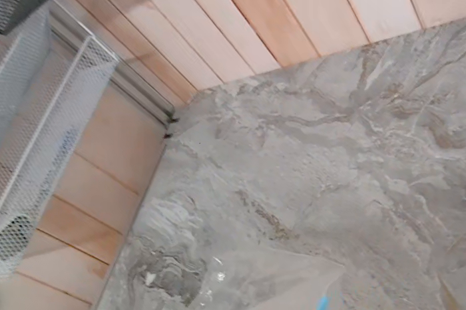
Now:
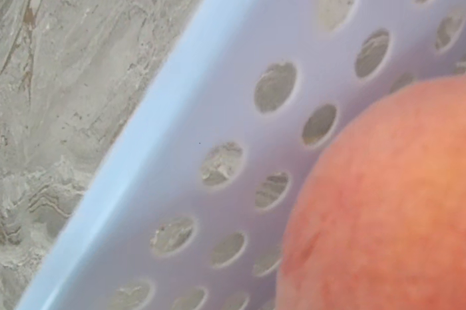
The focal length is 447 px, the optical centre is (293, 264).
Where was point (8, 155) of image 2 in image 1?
[457, 103]
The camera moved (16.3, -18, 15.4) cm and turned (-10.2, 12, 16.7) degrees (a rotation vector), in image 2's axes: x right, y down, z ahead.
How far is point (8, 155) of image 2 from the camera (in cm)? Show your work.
In image 1: (457, 103)
Lens distortion: small, but non-square pixels can throw off triangulation
Estimated depth ~ 23.9 cm
